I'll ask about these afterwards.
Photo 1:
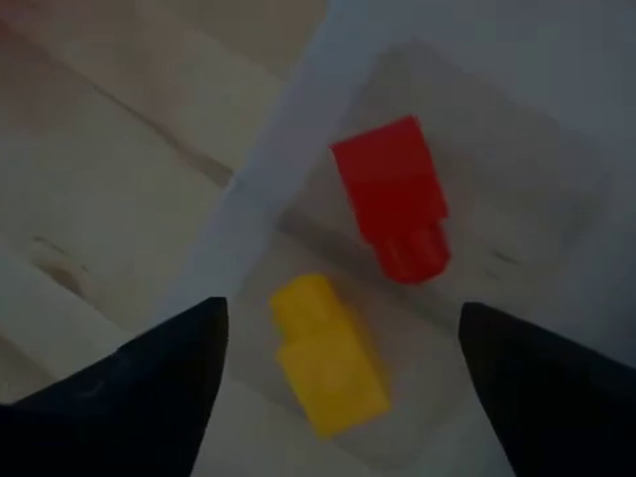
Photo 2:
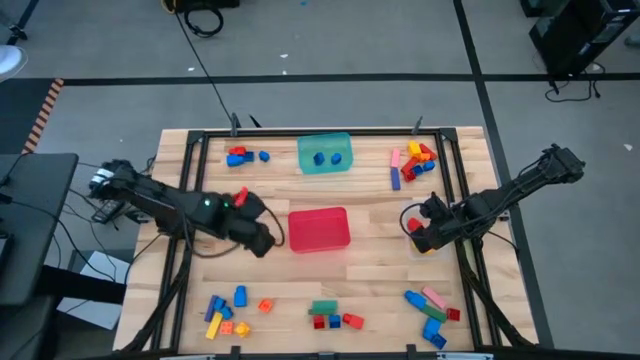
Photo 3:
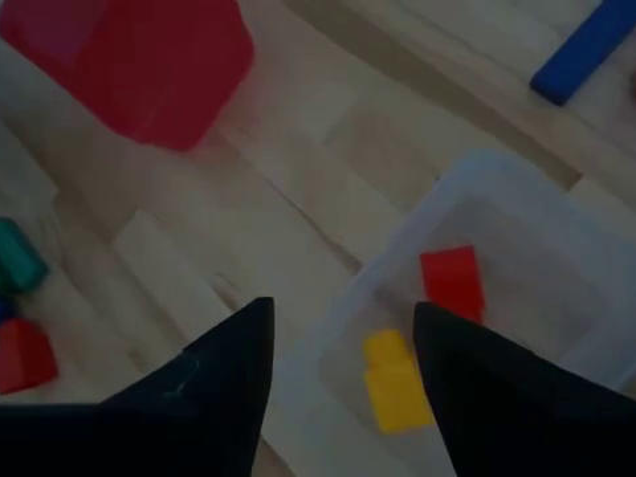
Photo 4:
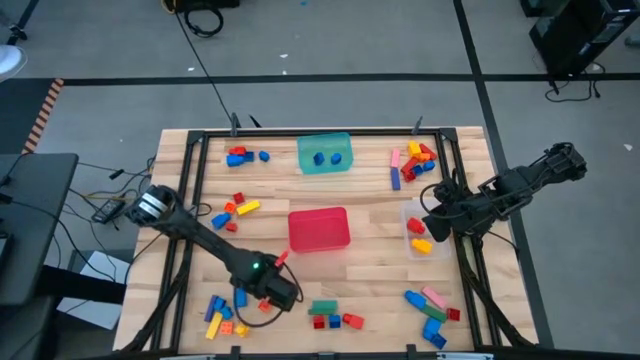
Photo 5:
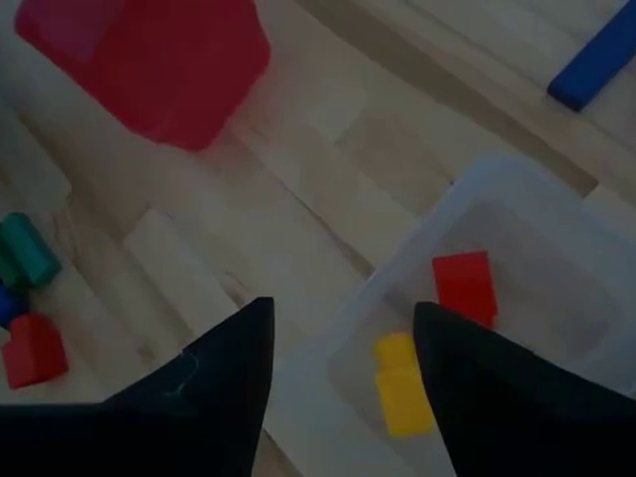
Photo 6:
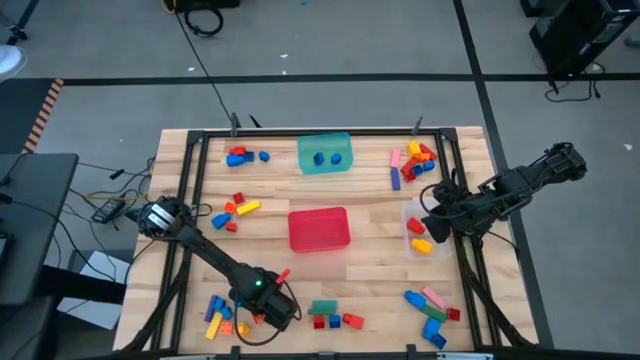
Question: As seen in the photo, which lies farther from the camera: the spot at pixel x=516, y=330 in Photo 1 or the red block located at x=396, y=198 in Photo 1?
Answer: The red block located at x=396, y=198 in Photo 1.

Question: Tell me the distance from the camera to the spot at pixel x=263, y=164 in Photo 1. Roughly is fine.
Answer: ~194mm.

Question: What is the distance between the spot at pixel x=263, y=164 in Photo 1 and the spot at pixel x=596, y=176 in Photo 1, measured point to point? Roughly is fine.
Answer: ~140mm.

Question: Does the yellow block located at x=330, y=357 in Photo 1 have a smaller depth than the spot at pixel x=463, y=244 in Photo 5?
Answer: Yep.

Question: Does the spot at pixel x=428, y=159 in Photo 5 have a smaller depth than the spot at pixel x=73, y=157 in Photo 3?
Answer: Yep.

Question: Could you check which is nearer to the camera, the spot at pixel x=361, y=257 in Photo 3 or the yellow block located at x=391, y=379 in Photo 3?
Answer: The yellow block located at x=391, y=379 in Photo 3.

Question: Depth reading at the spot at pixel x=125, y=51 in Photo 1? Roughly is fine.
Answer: ~199mm.

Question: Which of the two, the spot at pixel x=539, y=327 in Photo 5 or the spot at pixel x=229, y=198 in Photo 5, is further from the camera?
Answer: The spot at pixel x=229, y=198 in Photo 5.

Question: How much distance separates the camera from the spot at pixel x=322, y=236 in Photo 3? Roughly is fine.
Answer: ~317mm.

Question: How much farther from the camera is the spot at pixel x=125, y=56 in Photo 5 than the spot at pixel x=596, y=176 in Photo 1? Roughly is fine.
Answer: 214mm.

